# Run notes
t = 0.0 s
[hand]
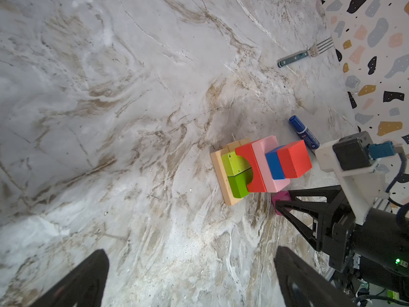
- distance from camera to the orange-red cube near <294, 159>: 18.4 centimeters.
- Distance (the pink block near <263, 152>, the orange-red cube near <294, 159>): 3.4 centimeters.
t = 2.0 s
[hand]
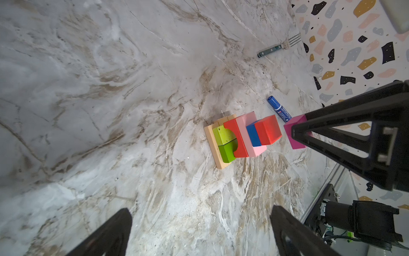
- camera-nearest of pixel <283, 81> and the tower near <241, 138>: The tower near <241, 138>.
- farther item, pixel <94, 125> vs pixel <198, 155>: Pixel <198, 155>.
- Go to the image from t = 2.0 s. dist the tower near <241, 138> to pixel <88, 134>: 20.2 centimeters.
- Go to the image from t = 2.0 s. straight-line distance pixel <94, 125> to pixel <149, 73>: 10.4 centimeters.
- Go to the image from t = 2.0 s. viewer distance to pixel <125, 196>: 18.7 centimeters.
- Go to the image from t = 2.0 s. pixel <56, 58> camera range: 17.0 centimeters.
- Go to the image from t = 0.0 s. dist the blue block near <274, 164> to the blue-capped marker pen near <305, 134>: 22.1 centimeters.
